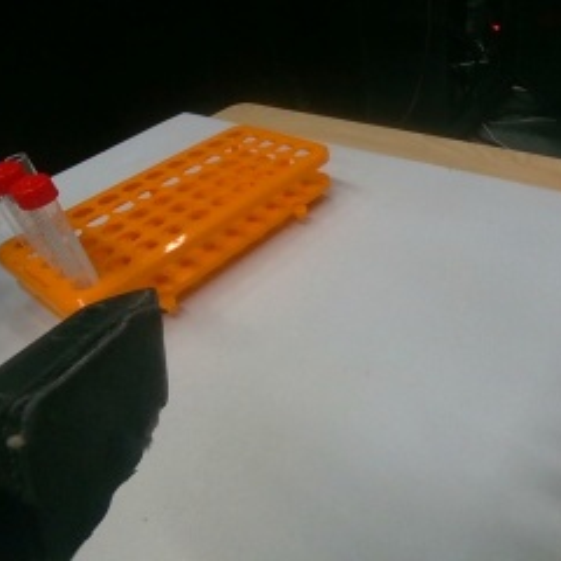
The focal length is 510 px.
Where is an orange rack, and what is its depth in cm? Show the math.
Location: (164, 227)
Endpoints: (41, 300), (326, 154)
Span in pixels = sqrt((326 - 41)^2 + (300 - 154)^2) = 320 px
Physical span: about 23.6 cm
Distance = focal length * physical span / span in pixels = 510 * 23.6 / 320 = 37.6 cm
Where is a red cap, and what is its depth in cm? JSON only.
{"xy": [33, 190], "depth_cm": 26.7}
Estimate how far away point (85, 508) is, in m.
0.065
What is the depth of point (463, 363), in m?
0.296
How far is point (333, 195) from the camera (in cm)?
46.5
